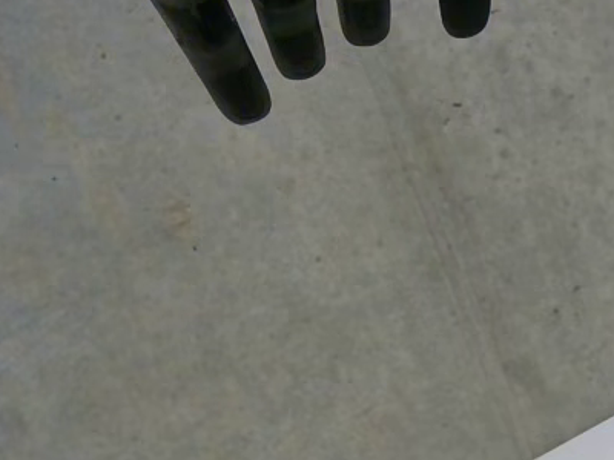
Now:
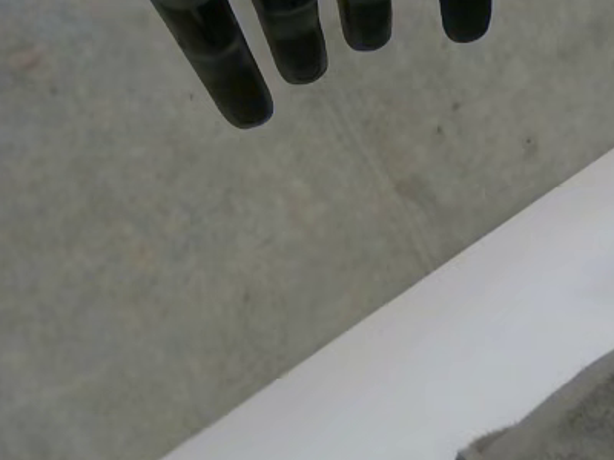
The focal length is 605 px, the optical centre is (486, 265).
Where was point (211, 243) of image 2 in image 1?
[309, 407]
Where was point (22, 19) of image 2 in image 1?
[183, 182]
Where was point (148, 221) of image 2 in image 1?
[253, 380]
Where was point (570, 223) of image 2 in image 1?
out of view
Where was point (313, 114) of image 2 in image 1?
[432, 286]
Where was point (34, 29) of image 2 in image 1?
[191, 192]
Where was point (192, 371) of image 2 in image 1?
out of view
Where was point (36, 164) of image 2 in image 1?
[163, 316]
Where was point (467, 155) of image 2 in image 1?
[583, 339]
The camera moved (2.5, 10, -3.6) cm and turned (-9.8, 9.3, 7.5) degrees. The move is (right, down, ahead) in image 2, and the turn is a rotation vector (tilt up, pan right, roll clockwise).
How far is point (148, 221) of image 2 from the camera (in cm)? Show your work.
In image 1: (253, 380)
Lens distortion: small
Corrected for the turn = (253, 380) rotated by (9.8, -9.3, -7.5) degrees = (150, 318)
Disparity in y = 318 - 221 = 97 px
Pixels from centre = 318 - 265 = 53 px
Depth = (focal length × move down - pixels from centre × move ahead) / disparity = (605 × 10 - 53 × (-3.6)) / 97 = (6050 - (-190.8)) / 97 = 6240.8 / 97 = 64.3 cm
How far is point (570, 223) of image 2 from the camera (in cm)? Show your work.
In image 1: out of view, so can't triangulate
Estimated depth ≈ 70.2 cm
